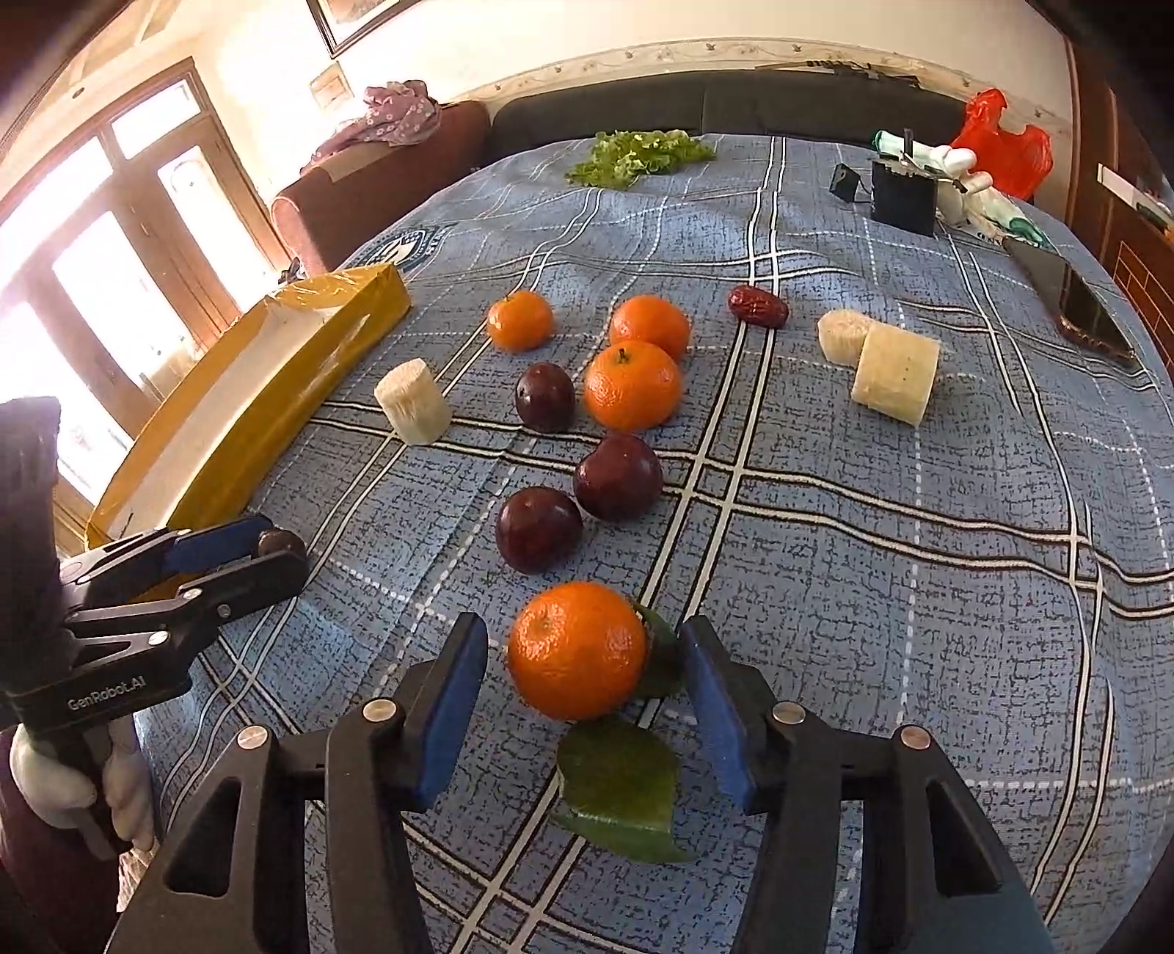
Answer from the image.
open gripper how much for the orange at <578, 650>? The span of the orange at <578, 650> from edge to edge is 1.4 inches.
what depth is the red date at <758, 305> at The z-distance from the camera to the red date at <758, 305> is 7.4 inches.
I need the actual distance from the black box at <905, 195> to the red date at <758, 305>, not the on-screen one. The distance from the black box at <905, 195> to the red date at <758, 305> is 8.0 inches.
